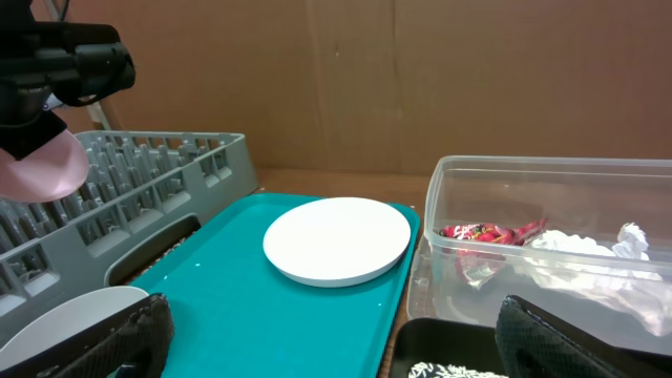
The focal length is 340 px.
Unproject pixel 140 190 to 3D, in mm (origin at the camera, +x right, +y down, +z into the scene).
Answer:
(-248, 4, 436)

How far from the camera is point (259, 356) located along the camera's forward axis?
30.3 cm

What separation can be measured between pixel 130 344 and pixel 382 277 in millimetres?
324

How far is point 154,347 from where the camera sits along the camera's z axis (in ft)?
0.28

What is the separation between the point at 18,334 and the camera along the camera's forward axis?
293 millimetres

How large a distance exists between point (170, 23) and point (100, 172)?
0.34m

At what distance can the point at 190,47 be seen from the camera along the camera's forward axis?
69.1cm

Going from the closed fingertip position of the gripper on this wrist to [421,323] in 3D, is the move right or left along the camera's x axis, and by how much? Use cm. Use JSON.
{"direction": "right", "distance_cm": 7.0}

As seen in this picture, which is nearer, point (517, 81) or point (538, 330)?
point (538, 330)

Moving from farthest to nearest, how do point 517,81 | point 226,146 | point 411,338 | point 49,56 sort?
1. point 226,146
2. point 517,81
3. point 49,56
4. point 411,338

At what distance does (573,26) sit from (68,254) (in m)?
0.68

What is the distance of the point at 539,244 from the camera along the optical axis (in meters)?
0.36

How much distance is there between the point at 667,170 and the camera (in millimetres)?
341

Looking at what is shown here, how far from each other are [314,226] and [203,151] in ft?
1.05

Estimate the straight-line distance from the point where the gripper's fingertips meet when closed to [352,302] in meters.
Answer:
0.27

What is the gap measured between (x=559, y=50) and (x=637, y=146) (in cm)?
18.1

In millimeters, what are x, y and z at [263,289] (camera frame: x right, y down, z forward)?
(-79, 115, 383)

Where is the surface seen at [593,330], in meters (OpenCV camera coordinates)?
(0.195, 0.107, 0.253)

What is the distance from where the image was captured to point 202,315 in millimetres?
356

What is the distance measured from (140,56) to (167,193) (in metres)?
0.44

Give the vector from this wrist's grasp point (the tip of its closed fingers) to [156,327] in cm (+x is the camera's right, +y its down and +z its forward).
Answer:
(-4.5, 0.1, -0.7)

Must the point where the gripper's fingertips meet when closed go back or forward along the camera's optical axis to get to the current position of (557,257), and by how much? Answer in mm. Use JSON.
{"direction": "forward", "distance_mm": 139}

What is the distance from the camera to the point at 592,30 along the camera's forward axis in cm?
44.8

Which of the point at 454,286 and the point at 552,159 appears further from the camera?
the point at 552,159

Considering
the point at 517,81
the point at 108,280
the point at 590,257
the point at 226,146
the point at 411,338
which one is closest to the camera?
the point at 590,257

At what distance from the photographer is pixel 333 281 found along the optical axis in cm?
36.2

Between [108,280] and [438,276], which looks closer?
[438,276]
